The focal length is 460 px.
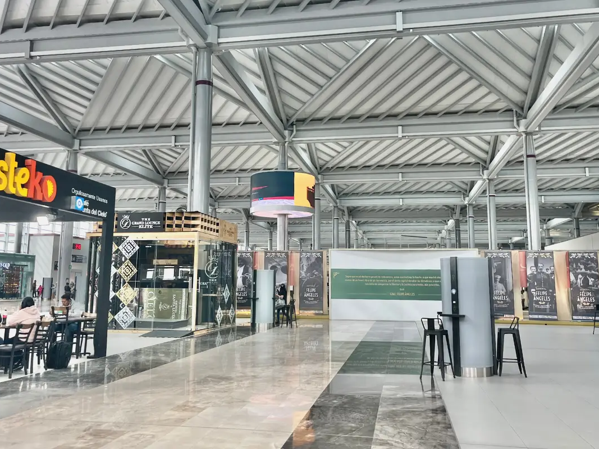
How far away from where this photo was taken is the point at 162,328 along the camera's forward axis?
12.0 metres

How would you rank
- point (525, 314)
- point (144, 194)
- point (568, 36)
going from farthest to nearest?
point (144, 194), point (525, 314), point (568, 36)

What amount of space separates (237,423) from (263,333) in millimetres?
7787

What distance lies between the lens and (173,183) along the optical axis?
27.3 m

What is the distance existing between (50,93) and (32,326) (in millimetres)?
14399

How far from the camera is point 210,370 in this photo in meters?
7.05

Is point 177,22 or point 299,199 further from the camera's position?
point 299,199

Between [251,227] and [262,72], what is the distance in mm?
31510

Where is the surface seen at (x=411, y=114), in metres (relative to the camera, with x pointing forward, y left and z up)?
(19.08, -4.60, 4.53)

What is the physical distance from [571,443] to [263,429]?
2.63 metres

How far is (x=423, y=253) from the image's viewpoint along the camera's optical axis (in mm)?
16532

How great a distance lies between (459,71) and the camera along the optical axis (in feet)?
53.8

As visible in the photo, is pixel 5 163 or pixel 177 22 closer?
pixel 5 163

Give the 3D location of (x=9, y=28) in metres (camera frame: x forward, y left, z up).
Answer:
(13.30, 8.41, 5.67)

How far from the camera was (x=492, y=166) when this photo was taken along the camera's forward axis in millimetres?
23358

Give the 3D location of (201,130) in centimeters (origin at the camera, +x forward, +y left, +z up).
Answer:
(1286, 274, 262)

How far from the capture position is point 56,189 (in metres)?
6.98

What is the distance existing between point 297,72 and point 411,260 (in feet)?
25.7

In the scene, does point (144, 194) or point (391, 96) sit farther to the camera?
point (144, 194)

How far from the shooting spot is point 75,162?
20517 mm

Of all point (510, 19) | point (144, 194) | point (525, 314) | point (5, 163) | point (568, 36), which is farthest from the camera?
point (144, 194)

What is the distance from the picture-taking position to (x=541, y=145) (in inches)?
878

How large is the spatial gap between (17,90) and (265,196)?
11048mm
